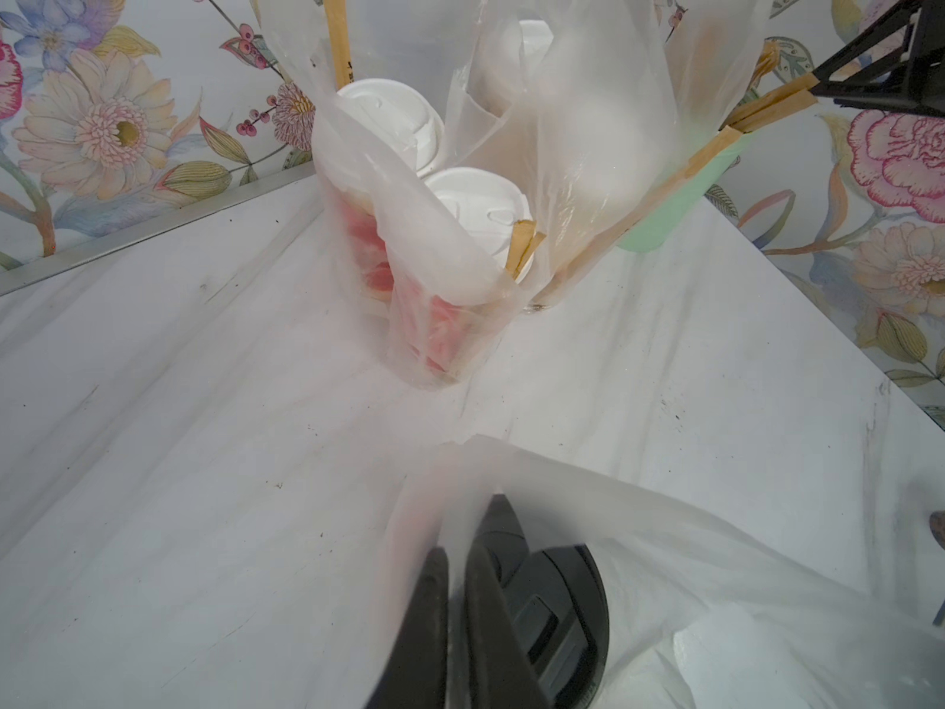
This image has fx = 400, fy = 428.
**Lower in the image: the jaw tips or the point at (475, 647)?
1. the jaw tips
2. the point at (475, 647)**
2. the point at (475, 647)

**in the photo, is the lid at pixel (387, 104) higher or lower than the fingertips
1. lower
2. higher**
2. higher

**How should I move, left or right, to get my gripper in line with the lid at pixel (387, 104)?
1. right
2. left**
2. left

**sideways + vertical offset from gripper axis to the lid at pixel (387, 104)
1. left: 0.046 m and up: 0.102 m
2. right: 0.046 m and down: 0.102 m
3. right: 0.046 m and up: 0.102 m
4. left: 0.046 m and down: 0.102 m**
1. left: 0.046 m and up: 0.102 m

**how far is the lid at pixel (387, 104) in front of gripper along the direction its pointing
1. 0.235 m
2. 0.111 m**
1. 0.235 m

